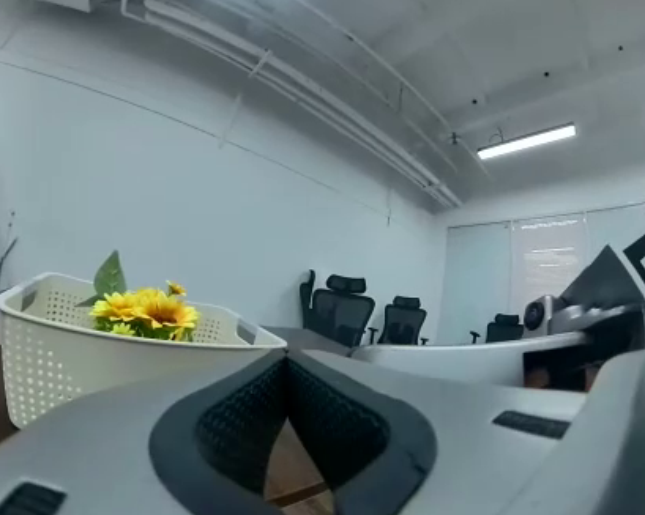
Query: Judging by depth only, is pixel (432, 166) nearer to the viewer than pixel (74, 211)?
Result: no
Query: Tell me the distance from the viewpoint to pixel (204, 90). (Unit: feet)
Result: 5.5 ft
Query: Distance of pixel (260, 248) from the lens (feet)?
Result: 6.9 ft
